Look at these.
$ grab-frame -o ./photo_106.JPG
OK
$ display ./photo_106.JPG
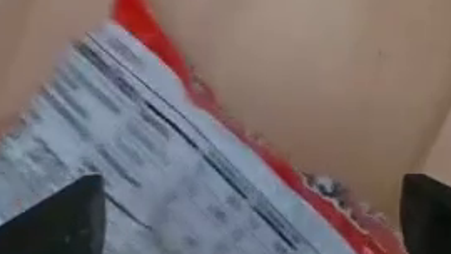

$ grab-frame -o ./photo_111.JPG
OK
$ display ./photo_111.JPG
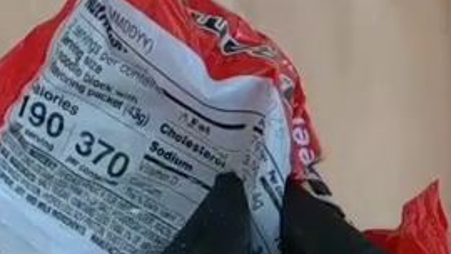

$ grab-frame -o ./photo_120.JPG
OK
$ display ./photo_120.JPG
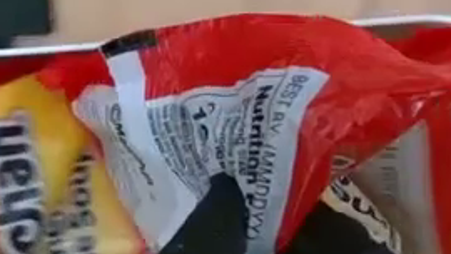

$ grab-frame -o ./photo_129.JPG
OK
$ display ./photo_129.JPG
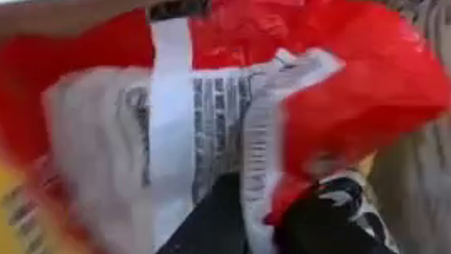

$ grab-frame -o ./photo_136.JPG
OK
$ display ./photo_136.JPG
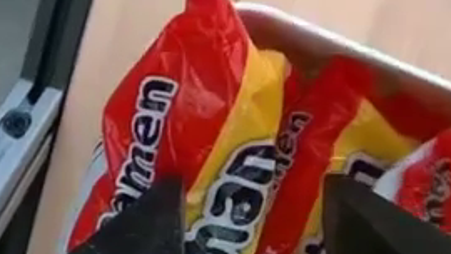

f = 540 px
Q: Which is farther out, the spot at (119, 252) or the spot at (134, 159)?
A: spot at (134, 159)
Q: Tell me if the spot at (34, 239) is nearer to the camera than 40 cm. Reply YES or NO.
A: YES.
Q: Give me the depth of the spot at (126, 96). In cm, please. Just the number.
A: 11.0
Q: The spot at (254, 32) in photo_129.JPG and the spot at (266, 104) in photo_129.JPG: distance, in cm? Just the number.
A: 1.7
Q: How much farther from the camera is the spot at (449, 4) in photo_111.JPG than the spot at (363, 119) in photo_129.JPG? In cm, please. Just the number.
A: 24.9
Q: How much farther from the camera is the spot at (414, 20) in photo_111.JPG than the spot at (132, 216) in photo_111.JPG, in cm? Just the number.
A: 21.2
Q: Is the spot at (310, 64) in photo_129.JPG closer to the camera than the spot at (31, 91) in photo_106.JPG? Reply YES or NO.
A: YES.
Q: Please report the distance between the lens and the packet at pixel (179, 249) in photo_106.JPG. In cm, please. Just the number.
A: 16.2
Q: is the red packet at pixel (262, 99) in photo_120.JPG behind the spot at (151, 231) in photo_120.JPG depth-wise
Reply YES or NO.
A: NO.
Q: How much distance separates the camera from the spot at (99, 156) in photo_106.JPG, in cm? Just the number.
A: 16.4
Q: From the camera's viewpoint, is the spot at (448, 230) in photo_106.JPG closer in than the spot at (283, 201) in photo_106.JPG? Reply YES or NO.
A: YES.
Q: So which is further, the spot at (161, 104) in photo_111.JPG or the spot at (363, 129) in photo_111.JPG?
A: spot at (363, 129) in photo_111.JPG
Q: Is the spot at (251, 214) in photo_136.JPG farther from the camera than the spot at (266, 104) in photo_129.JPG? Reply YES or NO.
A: YES.
